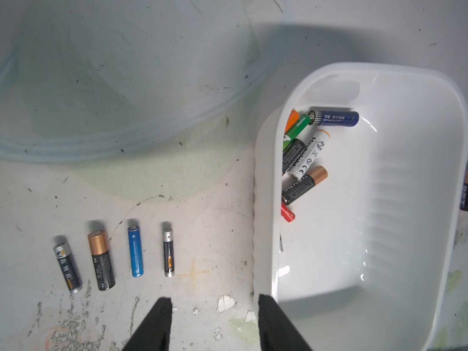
Tool tip moves 4.5 inches along its heading. Still short of the copper-topped battery at 96,237 afterwards? Reply YES or NO.

NO

How far must the jaws travel forward to reach the level of the white battery at 319,139? Measure in inches. Don't use digits.

Five inches

Is the blue battery at 134,232 less than 8.5 inches from where the fingers end? Reply YES or NO.

YES

What's the spacing between the jaw tips and the green battery at 303,122? Measure in inches. Don't use digits.

Six inches

Could you work out how far sideways the hand must move to line up with the white battery at 319,139? Measure in inches. Don't use digits.

Right four inches

Up or down, going by the wrist camera, to point the end effector at the white battery at 319,139?

Up

How far must the arm move sideways so the gripper is aligned with the copper-topped battery at 96,237? Measure in inches. Don't use digits.

Left four inches

